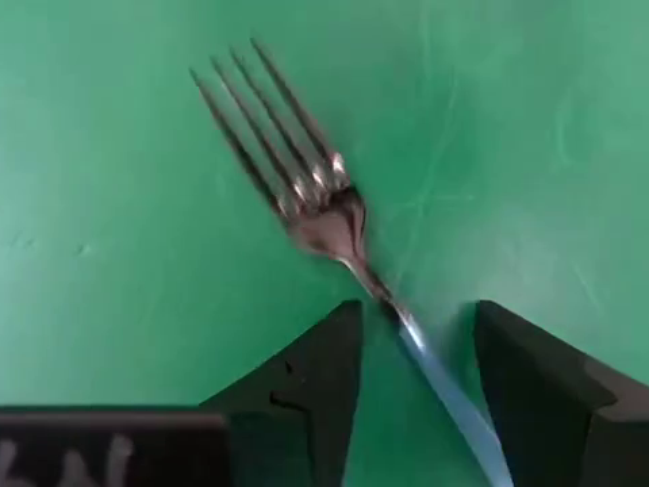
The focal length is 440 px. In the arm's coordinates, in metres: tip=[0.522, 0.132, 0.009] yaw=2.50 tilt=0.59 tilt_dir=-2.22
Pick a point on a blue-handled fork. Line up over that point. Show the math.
Blue-handled fork: pixel (344, 244)
Spot straight below the gripper: (419, 321)
Offset right in the picture: about -0.019 m
Offset up in the picture: about 0.019 m
Picture right, in the arm's axes = (cos(yaw), sin(yaw)) = (cos(2.50), sin(2.50)) = (-0.801, 0.598)
Picture up, in the arm's axes = (-sin(yaw), cos(yaw)) = (-0.598, -0.801)
Move = offset right * picture right + offset up * picture up = -0.019 * (-0.801, 0.598) + 0.019 * (-0.598, -0.801) = (0.004, -0.027) m
Goal = tip + move = (0.522, 0.132) + (0.004, -0.027) = (0.526, 0.105) m
Length of the move = sqrt(0.004^2 + (-0.027)^2) = 0.027 m
Lined up before moving (within 0.02 m)? 0.027 >= 0.02, so no
